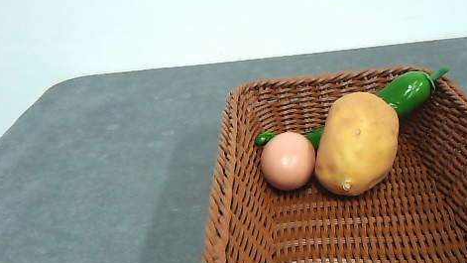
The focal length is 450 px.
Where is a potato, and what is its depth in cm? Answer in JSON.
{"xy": [358, 145], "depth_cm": 31.0}
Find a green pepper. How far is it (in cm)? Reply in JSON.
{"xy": [410, 88], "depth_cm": 38.8}
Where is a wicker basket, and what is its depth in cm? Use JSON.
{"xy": [450, 251], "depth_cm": 29.2}
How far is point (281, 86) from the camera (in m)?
0.43
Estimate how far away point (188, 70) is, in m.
0.69
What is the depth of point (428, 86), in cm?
38.9
